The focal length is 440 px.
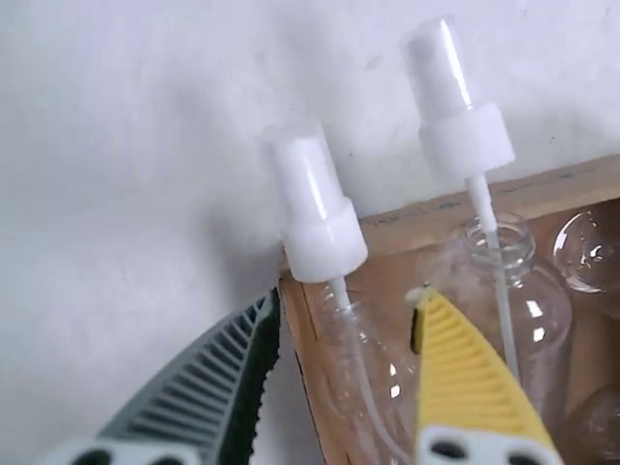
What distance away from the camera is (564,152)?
0.176m

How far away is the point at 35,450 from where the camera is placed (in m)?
0.188

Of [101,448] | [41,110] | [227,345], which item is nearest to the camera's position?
[101,448]

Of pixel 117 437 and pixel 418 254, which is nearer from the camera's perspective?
pixel 117 437

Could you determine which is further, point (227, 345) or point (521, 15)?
point (521, 15)

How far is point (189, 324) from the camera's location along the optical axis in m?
0.181

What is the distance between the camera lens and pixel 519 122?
0.174 metres

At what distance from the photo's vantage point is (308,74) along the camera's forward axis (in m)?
0.167

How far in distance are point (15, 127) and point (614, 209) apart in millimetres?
239

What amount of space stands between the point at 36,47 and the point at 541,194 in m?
0.188

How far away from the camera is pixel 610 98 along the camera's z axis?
173mm

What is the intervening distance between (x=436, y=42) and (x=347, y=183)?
0.205ft

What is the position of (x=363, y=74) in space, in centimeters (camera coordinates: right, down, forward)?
(2.0, -6.1, 16.8)

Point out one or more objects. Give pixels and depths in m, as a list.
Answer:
- cardboard box (436, 218): 0.153 m

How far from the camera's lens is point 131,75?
0.165 meters

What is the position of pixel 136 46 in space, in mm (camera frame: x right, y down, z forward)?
(-65, -70, 163)

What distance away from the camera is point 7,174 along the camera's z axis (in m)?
0.169

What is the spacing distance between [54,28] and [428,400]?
17.7 centimetres
